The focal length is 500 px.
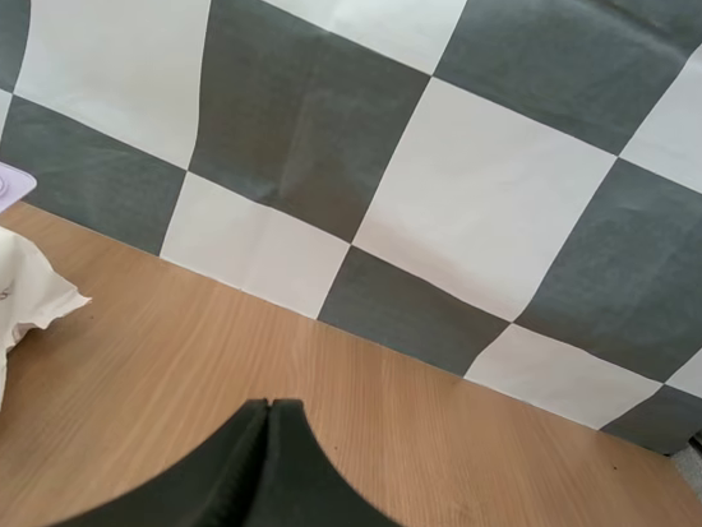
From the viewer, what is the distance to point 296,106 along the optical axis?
375 millimetres

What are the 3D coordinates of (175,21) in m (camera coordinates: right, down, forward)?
(-0.128, -0.177, 0.360)

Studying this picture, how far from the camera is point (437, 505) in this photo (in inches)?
13.08

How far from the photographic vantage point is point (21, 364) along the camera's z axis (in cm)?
28.7

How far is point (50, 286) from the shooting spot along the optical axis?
28.9 cm

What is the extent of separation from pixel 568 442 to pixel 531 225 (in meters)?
0.224

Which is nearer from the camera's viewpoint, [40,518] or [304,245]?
[40,518]

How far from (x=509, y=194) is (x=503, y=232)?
0.107 ft

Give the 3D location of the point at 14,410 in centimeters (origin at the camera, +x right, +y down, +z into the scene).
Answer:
(-18.5, 8.1, 25.9)

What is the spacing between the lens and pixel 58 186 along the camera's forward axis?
433mm

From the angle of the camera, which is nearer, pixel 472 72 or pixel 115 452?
pixel 115 452

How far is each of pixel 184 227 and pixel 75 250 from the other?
92 millimetres

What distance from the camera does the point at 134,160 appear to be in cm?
42.5

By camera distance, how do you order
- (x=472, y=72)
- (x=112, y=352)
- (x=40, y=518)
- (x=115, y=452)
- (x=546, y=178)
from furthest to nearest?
(x=546, y=178) > (x=472, y=72) > (x=112, y=352) > (x=115, y=452) > (x=40, y=518)

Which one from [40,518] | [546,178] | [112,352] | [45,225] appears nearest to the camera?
[40,518]

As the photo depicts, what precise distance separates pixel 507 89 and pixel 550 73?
0.031 m

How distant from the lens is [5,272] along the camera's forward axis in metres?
0.257

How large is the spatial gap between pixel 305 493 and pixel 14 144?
473 millimetres

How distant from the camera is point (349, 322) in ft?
1.559

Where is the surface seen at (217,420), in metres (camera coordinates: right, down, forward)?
(-0.087, 0.103, 0.316)

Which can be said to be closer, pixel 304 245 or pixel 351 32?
pixel 351 32

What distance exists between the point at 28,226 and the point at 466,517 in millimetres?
417

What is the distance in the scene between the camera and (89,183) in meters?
0.433
